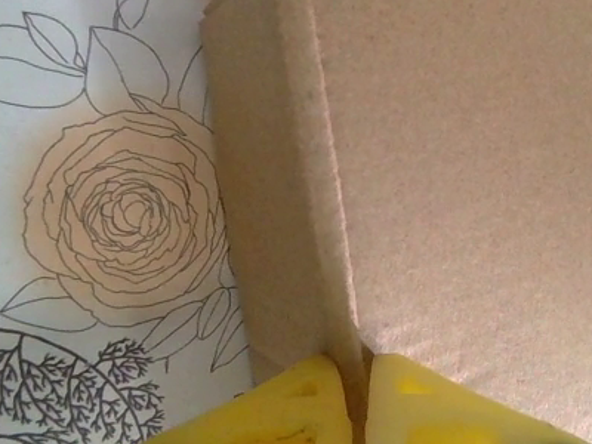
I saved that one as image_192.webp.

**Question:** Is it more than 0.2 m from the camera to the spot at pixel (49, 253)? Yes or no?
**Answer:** No.

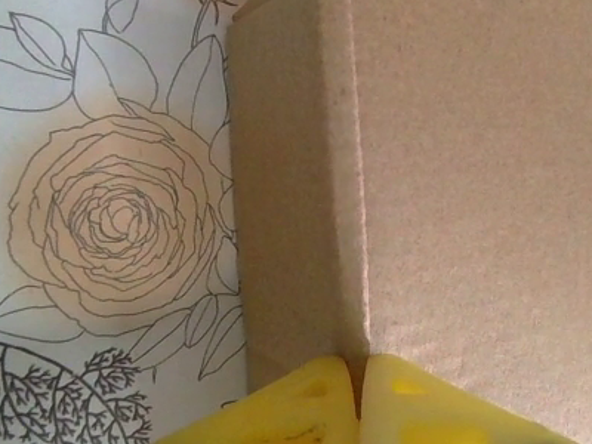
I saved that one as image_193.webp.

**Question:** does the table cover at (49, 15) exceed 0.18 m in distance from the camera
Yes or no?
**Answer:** No.

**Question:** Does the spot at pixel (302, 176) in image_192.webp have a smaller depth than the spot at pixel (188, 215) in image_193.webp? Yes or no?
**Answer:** Yes.

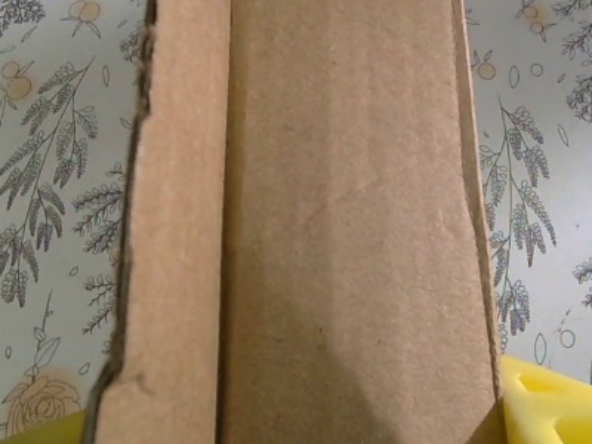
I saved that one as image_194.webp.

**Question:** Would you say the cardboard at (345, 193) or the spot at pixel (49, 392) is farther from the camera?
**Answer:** The spot at pixel (49, 392).

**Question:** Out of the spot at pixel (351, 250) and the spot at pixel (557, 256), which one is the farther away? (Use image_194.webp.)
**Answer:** The spot at pixel (557, 256).

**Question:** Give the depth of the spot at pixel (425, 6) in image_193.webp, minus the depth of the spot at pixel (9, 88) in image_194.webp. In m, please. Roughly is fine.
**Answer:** -0.17 m.

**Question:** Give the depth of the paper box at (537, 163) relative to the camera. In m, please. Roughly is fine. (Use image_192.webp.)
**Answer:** 0.11 m.

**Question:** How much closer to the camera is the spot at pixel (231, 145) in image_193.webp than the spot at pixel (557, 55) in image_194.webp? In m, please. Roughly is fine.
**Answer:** 0.13 m.

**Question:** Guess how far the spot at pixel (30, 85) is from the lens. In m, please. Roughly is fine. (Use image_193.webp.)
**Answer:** 0.10 m.

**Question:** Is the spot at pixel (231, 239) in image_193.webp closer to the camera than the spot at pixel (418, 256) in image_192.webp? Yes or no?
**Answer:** No.

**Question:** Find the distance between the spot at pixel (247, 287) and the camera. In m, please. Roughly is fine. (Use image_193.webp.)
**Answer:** 0.12 m.

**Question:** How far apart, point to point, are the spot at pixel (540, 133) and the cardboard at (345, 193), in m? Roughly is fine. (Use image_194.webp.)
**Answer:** 0.19 m.

